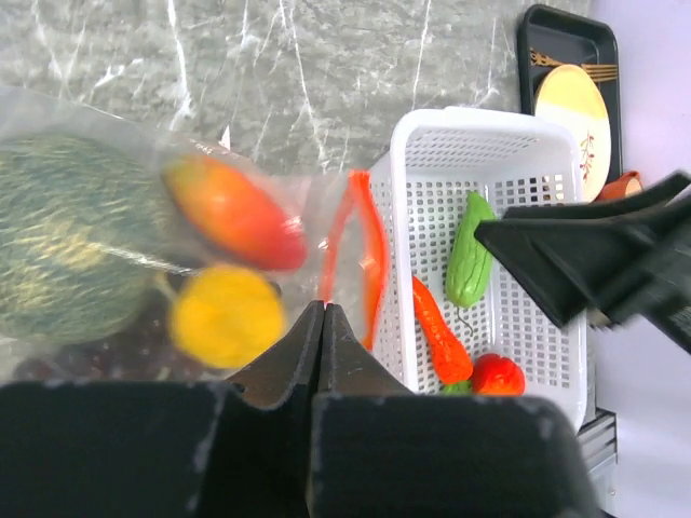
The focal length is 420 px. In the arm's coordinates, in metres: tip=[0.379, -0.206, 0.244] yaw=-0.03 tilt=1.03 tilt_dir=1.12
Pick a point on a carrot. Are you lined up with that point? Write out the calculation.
Carrot: at (451, 362)
Going straight down, the gripper lands at: (202, 291)
Error right in the picture ~ 0.272 m
Error up in the picture ~ -0.082 m
Picture right, in the arm's axes = (cos(yaw), sin(yaw)) = (cos(-0.03), sin(-0.03)) = (1.000, -0.030)
Picture up, in the arm's axes = (-sin(yaw), cos(yaw)) = (0.030, 1.000)
Move = error right * picture right + error up * picture up = 0.272 * (1.000, -0.030) + (-0.082) * (0.030, 1.000) = (0.270, -0.090) m
Goal = tip + move = (0.379, -0.206) + (0.270, -0.090) = (0.649, -0.296) m
Distance to move = sqrt(0.270**2 + (-0.090)**2) = 0.285 m
Lined up (within 0.02 m)? 0.285 >= 0.02, so no
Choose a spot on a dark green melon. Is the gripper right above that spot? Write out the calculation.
Dark green melon: at (84, 213)
Going straight down, the gripper lands at: (202, 291)
Error right in the picture ~ -0.070 m
Error up in the picture ~ 0.043 m
Picture right, in the arm's axes = (cos(yaw), sin(yaw)) = (cos(-0.03), sin(-0.03)) = (1.000, -0.030)
Picture up, in the arm's axes = (-sin(yaw), cos(yaw)) = (0.030, 1.000)
Move = error right * picture right + error up * picture up = -0.070 * (1.000, -0.030) + 0.043 * (0.030, 1.000) = (-0.069, 0.045) m
Goal = tip + move = (0.379, -0.206) + (-0.069, 0.045) = (0.310, -0.161) m
Distance to move = sqrt((-0.069)**2 + 0.045**2) = 0.082 m
Lined up (within 0.02 m)? 0.082 >= 0.02, so no
